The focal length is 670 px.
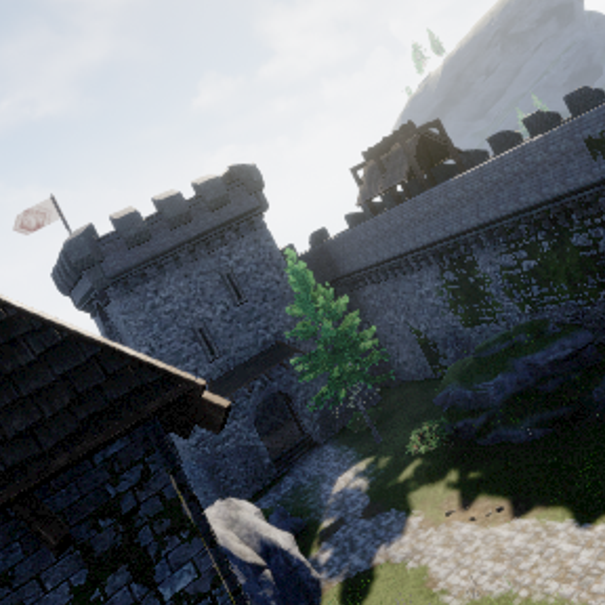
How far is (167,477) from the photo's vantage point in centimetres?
774

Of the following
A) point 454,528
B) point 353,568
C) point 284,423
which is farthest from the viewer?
point 284,423

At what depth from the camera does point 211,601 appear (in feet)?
25.5

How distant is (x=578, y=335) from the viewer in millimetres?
27178

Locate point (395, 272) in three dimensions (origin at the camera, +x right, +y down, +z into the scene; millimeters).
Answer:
(5892, -2065, 41153)

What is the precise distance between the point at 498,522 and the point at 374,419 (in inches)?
663

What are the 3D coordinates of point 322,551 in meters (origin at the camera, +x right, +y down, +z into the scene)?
(1.07, 9.07, 28.24)

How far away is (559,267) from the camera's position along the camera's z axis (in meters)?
29.1

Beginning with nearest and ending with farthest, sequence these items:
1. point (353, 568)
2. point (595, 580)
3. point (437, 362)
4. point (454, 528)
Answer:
point (595, 580), point (454, 528), point (353, 568), point (437, 362)

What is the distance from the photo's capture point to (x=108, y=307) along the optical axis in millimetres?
41799

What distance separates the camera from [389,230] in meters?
38.5

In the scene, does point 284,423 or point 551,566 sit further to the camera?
point 284,423

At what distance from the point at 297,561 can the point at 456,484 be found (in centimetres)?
1245

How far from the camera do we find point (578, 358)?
27.2 metres

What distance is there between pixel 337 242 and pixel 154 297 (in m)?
11.9

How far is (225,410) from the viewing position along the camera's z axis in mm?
7264

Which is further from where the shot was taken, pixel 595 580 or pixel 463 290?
pixel 463 290

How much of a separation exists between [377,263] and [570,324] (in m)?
14.7

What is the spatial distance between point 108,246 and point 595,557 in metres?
29.3

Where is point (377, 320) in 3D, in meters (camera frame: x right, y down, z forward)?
(5.29, 0.89, 46.24)

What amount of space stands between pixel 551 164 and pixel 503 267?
7.66 metres

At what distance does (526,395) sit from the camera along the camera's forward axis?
90.0 ft

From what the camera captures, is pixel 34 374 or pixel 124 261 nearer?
pixel 34 374
